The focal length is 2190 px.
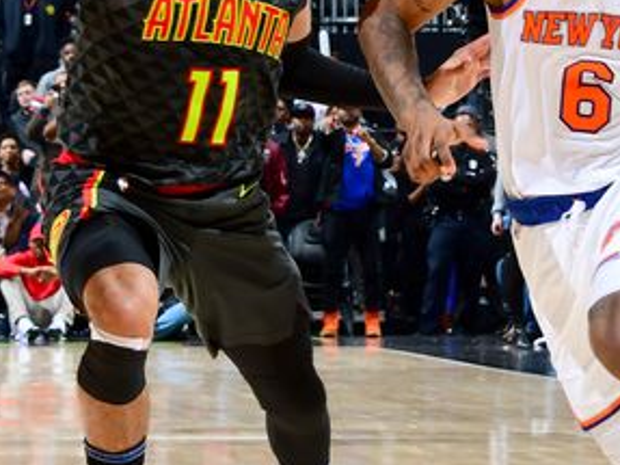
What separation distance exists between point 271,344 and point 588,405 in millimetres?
773

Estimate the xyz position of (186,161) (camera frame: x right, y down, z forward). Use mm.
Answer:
(-291, -169, 5221)

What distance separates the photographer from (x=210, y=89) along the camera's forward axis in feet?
17.1

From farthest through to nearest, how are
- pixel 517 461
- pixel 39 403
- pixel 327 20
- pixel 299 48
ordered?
pixel 327 20 > pixel 39 403 > pixel 517 461 > pixel 299 48

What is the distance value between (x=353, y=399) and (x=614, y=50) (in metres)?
6.33

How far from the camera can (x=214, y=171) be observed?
524 centimetres

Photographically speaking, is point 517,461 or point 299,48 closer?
point 299,48

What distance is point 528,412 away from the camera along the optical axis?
10702 mm

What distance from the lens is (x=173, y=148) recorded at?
5203 mm

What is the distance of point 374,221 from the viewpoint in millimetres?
16643

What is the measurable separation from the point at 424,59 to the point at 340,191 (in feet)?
8.80

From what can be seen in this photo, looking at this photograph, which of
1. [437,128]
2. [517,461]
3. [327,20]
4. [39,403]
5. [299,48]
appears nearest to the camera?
[437,128]

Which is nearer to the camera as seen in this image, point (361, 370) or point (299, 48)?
point (299, 48)

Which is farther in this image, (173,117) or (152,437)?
(152,437)

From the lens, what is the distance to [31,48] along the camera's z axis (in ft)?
60.6

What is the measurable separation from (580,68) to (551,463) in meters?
3.51

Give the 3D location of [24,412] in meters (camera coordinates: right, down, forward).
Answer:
(-1.36, 0.86, 10.60)

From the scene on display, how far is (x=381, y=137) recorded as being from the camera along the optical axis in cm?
1795

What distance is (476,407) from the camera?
10.9 m

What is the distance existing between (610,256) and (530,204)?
33 cm

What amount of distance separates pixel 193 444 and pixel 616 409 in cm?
426

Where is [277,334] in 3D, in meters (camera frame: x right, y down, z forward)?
(-0.08, 0.24, 5.25)

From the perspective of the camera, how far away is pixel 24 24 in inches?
727
